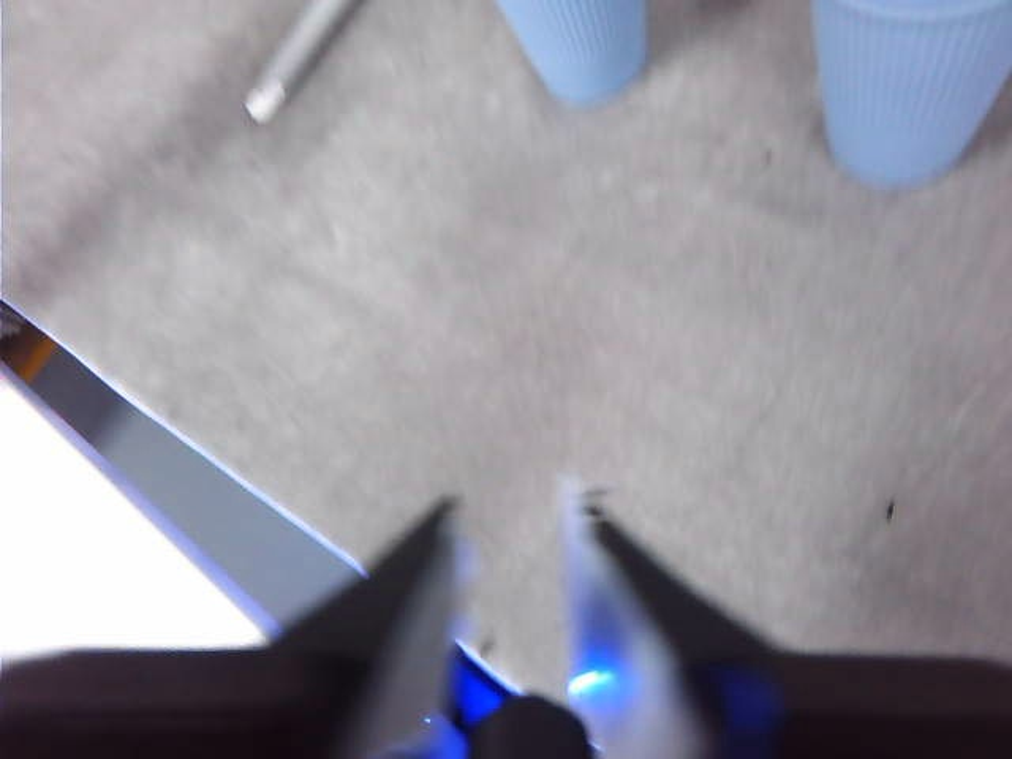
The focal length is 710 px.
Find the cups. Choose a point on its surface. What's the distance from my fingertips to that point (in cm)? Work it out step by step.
Where the fingertips would meet: pixel (517, 514), depth ≈ 13.4 cm
Cups: pixel (576, 46), depth ≈ 33.4 cm
Forward = object depth - fingertip depth = 33.4 - 13.4 = 20.0 cm
Right of the fingertips ≈ 2.7 cm
Down from the fingertips ≈ -18.0 cm
Distance = sqrt(forward^2 + right^2 + down^2) = sqrt(20.0^2 + 2.7^2 + (-18.0)^2) = 27.0 cm
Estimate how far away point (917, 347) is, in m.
0.280
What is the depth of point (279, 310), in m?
0.396
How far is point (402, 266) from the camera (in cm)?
38.0
